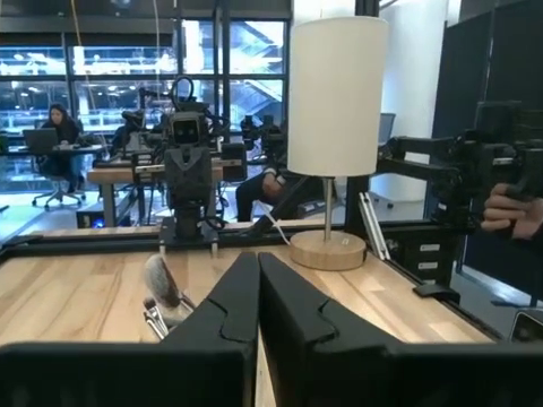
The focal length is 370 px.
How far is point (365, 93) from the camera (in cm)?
59.3
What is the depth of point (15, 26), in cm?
417.6
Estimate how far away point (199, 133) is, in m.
0.607
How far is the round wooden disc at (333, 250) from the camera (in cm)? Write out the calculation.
True size ≈ 13.6 cm
Endpoints: (290, 250), (364, 250)
Size in the image = 364 - 290 = 74 px
Distance from the camera = focal length × true size / size in the image = 370 × 13.6 / 74 = 68.0 cm
